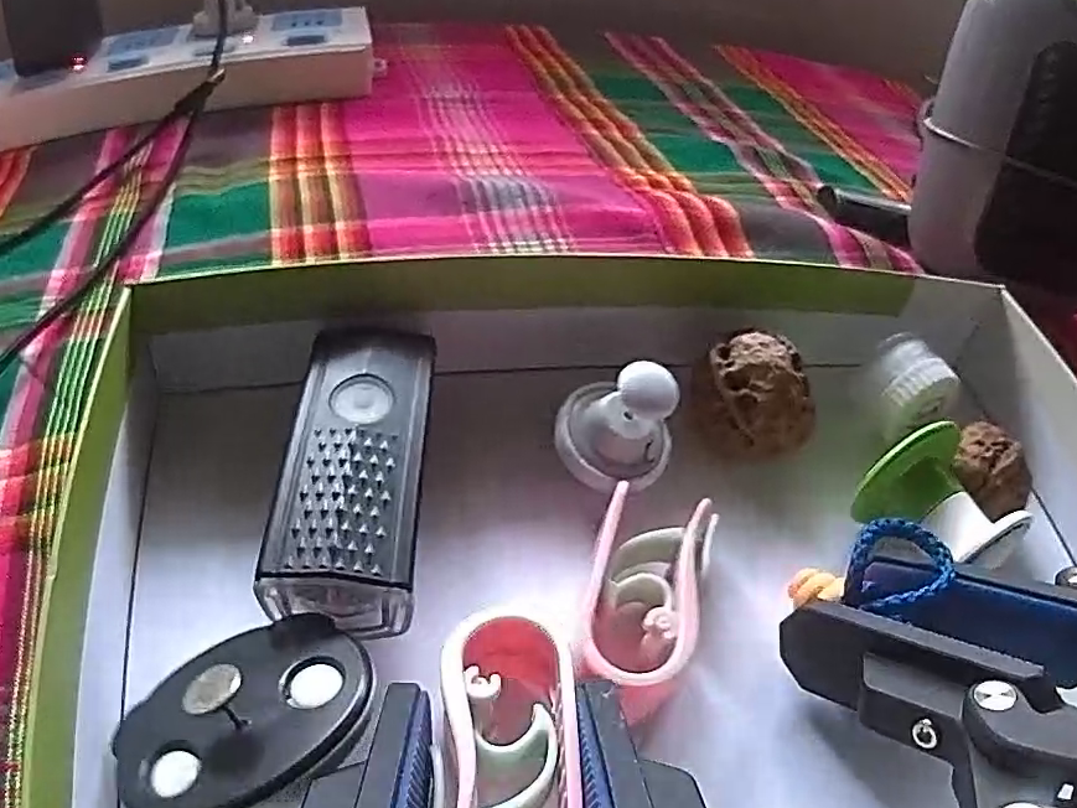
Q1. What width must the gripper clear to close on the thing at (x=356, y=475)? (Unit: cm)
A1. 2.6

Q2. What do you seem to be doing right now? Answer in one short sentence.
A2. I seem to be gripping a pink, curved plastic piece in a shallow box.

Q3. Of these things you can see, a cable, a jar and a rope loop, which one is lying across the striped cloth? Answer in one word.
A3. Cable

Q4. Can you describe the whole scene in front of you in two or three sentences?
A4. A shallow box with a white inside and green rim holds a mix of small objects, including a black item with a grater-like surface, a black disc with silvery round spots, pink curved plastic pieces and two rough brown lumps. The box rests on a brightly striped pink, green and orange cloth. Behind it are a white power strip with dark cables and part of a grey and black object.

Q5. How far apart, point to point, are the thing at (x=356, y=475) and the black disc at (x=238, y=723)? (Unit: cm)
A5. 5.0

